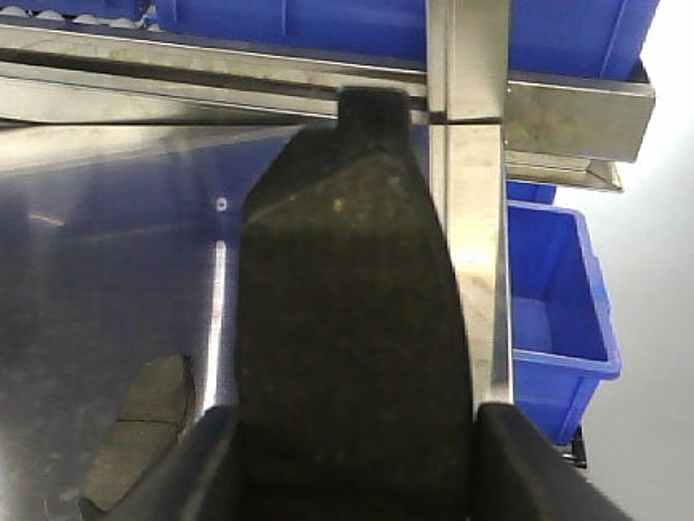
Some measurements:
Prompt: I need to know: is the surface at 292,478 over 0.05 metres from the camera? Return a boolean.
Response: true

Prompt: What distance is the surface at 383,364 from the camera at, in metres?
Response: 0.109 metres

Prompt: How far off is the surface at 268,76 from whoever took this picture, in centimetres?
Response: 70.8 centimetres

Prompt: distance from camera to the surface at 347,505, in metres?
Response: 0.114 metres

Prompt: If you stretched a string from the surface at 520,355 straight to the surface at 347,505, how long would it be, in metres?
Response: 0.901 metres

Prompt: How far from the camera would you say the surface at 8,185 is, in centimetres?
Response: 62.4 centimetres

